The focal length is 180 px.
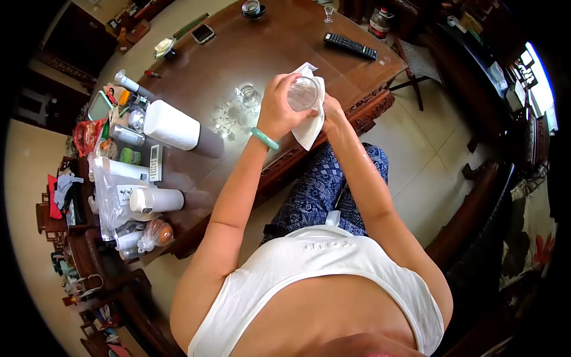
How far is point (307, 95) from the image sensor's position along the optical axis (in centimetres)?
38.8

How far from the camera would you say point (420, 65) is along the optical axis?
26.65 inches

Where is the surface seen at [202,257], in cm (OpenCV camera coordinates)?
(-12.5, 12.6, 24.7)

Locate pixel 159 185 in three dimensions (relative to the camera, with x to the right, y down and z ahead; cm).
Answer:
(-40.8, 2.9, 50.6)

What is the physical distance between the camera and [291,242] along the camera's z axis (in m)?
0.293

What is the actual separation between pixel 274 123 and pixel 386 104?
1.964ft

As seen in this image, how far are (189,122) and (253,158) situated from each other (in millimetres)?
260

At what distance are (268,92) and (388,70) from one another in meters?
0.403

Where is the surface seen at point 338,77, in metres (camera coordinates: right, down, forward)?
(0.158, -0.279, 0.448)

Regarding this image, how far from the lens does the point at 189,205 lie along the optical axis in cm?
48.7

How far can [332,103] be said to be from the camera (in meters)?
0.347

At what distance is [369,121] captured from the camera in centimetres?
67.0

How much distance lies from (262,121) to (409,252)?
0.351 meters

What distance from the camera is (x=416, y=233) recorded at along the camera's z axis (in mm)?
1135

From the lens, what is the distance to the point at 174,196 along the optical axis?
1.463ft

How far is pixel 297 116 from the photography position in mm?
342
